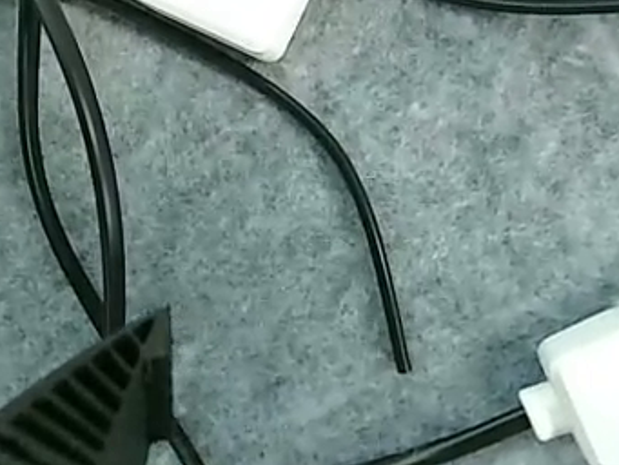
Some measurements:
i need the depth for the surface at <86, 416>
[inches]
3.8 in.
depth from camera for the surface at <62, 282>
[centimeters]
20.3 cm.
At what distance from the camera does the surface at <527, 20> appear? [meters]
0.189 m.
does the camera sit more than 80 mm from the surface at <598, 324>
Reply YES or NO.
YES.
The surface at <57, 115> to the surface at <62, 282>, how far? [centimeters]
4.2 cm.
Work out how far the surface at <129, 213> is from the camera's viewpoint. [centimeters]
20.0 cm.
